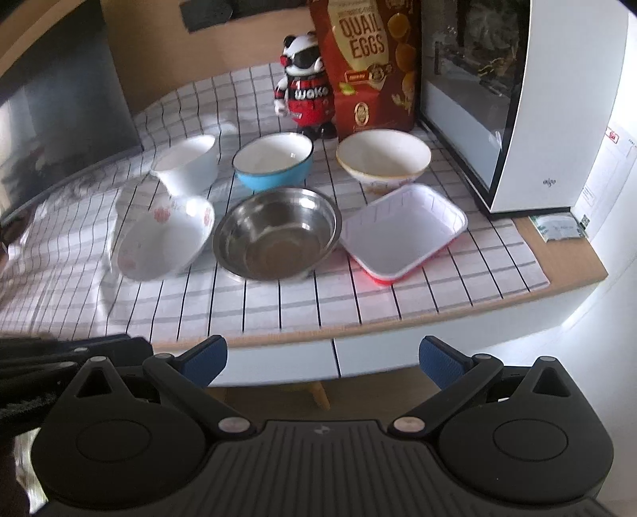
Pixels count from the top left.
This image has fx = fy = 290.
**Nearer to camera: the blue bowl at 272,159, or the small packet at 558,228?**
small packet

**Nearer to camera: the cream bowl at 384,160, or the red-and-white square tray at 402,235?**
red-and-white square tray

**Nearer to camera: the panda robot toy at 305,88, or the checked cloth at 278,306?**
checked cloth

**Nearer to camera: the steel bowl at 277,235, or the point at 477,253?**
point at 477,253

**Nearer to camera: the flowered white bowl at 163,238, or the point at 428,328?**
point at 428,328

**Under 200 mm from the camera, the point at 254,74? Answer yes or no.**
no

